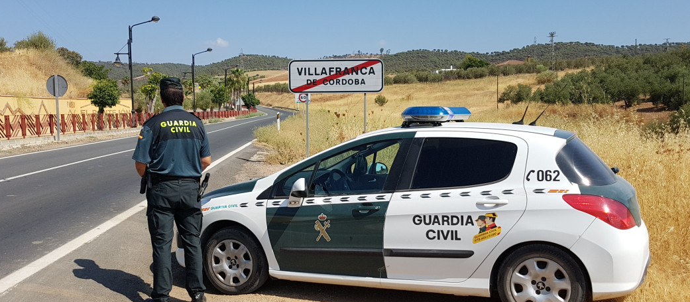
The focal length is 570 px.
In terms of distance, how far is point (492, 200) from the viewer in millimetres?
4050

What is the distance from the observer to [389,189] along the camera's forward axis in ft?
14.4

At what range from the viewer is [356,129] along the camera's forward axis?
616 inches

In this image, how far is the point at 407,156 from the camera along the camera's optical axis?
14.6 ft

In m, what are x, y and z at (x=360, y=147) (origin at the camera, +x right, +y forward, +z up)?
(0.13, 4.69, 0.03)

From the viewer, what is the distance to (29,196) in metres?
9.66

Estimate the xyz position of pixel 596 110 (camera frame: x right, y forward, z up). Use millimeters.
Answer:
(10166, 22635, 1632)

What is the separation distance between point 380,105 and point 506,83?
30.2 m

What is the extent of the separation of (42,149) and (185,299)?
60.1ft

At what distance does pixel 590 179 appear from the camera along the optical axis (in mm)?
4021

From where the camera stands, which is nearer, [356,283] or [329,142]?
[356,283]

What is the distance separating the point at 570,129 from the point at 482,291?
31.3 feet

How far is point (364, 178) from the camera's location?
4817 millimetres

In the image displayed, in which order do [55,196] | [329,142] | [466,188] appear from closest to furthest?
1. [466,188]
2. [55,196]
3. [329,142]

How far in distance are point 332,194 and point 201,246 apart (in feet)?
4.17

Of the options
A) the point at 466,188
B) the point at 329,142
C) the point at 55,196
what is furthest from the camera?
the point at 329,142

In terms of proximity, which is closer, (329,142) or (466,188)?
(466,188)

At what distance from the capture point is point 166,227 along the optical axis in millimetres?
4431

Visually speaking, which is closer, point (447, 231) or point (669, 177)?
point (447, 231)

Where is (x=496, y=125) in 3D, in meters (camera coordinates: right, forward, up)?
(1.22, 4.55, 0.20)

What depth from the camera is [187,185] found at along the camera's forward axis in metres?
4.45

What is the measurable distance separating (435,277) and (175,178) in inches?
83.8

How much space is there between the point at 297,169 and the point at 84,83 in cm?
5630
